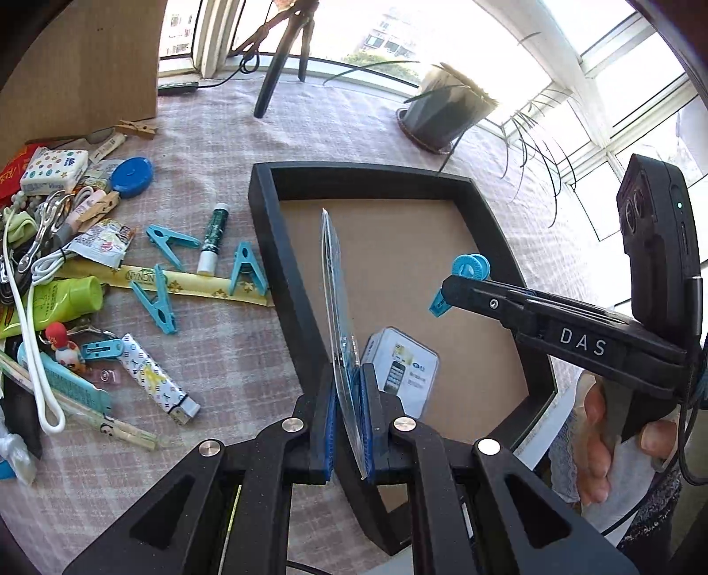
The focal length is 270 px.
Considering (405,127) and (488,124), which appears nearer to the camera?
(405,127)

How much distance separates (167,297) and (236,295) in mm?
59

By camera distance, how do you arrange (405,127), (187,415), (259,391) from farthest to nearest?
(405,127) > (259,391) > (187,415)

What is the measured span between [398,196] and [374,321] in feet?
0.57

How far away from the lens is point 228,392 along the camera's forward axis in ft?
0.61

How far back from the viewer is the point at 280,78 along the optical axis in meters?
0.34

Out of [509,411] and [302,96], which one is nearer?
[509,411]

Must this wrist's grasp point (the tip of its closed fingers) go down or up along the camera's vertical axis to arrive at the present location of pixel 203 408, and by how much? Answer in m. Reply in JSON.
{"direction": "down", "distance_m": 0.048}

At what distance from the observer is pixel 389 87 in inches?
17.47

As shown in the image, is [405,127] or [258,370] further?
[405,127]

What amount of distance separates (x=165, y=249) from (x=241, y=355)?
0.11m

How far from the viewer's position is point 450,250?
0.34m

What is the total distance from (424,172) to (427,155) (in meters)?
0.15

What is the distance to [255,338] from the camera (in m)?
0.21

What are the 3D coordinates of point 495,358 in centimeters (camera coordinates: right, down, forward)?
(19.4, 7.7, 31.7)

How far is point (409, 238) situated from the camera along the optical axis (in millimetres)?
315

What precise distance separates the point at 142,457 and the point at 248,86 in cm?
48.0

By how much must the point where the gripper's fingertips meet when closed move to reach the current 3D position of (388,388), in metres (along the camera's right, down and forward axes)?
(0.032, 0.038, 0.083)

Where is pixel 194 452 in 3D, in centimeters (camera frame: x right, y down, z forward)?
(-4.5, 4.4, 6.1)

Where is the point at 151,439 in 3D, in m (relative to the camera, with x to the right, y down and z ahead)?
(-0.148, 0.104, 0.142)

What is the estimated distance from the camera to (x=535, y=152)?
925 millimetres

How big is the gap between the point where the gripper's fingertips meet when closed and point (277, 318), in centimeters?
11.1

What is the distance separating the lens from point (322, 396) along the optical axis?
95mm

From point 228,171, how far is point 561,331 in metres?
0.30

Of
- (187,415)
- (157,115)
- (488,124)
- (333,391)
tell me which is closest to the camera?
(333,391)

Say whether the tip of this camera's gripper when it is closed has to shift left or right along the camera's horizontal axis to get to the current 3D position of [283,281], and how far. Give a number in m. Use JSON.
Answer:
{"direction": "left", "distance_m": 0.046}

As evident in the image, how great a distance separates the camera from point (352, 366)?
0.384 feet
